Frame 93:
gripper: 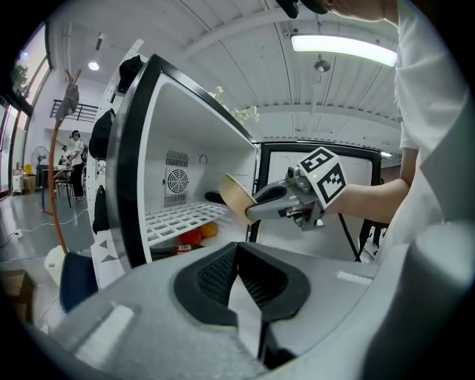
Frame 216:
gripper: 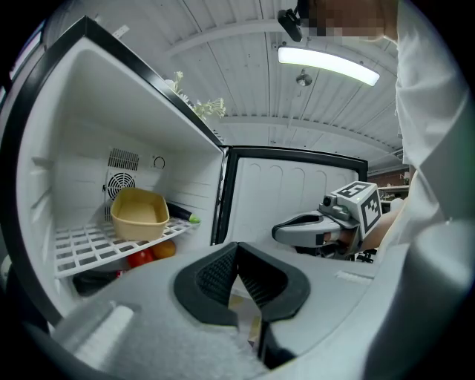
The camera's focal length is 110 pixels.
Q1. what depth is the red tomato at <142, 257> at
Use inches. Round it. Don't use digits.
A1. nine inches

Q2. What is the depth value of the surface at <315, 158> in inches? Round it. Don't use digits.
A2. ten inches

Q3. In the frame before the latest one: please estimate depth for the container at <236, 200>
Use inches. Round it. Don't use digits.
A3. eight inches

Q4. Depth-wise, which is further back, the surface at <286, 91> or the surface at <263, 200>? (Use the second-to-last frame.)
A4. the surface at <286, 91>

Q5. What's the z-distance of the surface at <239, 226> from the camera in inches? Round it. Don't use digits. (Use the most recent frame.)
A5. thirteen inches

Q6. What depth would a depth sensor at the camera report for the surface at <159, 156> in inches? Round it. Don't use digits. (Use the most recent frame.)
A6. thirteen inches

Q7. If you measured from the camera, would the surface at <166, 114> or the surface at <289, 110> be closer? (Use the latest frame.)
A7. the surface at <166, 114>

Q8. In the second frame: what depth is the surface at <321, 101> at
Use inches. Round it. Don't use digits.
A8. fifty-seven inches

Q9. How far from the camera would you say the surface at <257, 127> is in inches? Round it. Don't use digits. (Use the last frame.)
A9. one hundred twelve inches

